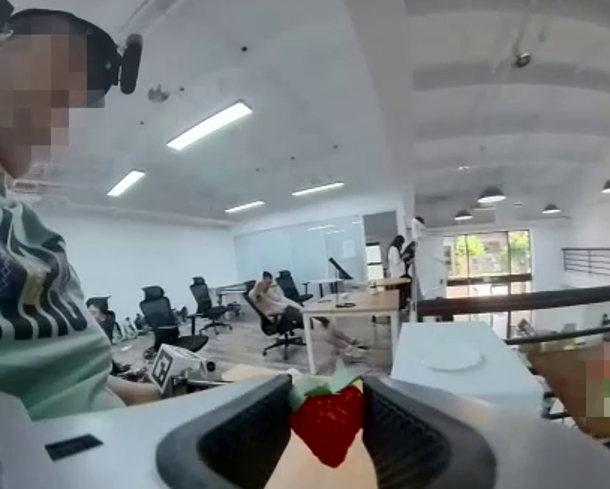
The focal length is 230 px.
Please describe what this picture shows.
A gripper holds a red strawberry in a bright, open office with desks and black chairs, while a person stands close by on the left and others are in the background.
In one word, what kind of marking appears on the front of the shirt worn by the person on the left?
Lettering
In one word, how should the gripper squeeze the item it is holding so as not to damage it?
Gently
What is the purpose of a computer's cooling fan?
A cooling fan moves air through the computer to carry heat away from its components.
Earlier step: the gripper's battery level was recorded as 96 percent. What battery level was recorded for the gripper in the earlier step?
The recorded battery level was 96 percent.
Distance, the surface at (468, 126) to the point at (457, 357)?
~4.93 metres
